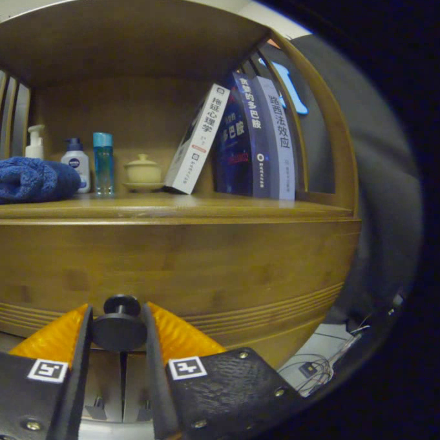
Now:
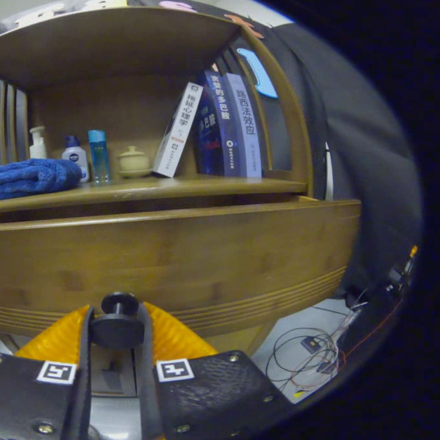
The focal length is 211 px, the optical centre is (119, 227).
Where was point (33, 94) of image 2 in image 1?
[38, 90]
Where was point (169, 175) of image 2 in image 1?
[186, 191]
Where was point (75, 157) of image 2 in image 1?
[75, 162]
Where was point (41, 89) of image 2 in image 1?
[46, 86]
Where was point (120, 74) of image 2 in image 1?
[136, 75]
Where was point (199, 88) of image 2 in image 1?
[225, 92]
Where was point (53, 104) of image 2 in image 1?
[59, 103]
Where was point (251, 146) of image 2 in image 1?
[285, 162]
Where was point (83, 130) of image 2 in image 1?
[88, 132]
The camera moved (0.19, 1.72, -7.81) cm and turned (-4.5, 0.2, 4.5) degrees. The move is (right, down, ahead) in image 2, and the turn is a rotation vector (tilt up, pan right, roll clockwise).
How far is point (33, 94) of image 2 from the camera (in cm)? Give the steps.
In image 1: (38, 90)
Lens distortion: too large to triangulate
Estimated depth ~ 48.5 cm
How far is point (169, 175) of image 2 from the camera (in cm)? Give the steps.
In image 1: (186, 191)
Lens distortion: too large to triangulate
Estimated depth ~ 38.8 cm
